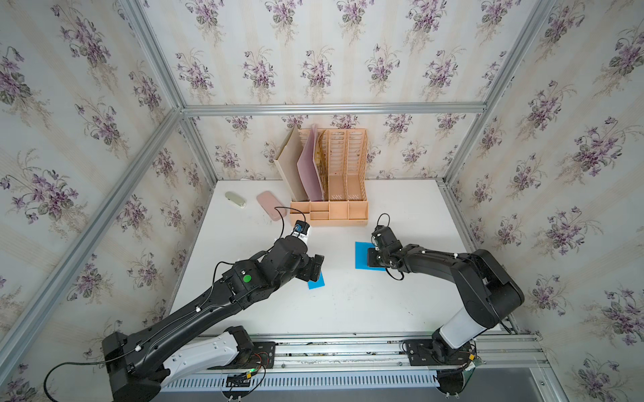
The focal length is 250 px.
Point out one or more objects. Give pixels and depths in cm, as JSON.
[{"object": "aluminium mounting rail", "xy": [339, 353], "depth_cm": 76.5}]
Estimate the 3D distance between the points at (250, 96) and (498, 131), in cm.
97.1
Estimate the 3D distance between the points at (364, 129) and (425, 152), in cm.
33.8
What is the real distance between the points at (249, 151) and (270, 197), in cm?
23.8
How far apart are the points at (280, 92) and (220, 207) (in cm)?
57.4
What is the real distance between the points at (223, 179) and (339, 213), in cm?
64.2
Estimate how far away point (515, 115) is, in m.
0.852
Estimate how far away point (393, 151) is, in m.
1.166
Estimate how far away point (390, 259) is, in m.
0.713
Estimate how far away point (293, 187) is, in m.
0.983
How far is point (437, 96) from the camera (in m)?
0.967
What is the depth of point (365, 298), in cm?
86.3
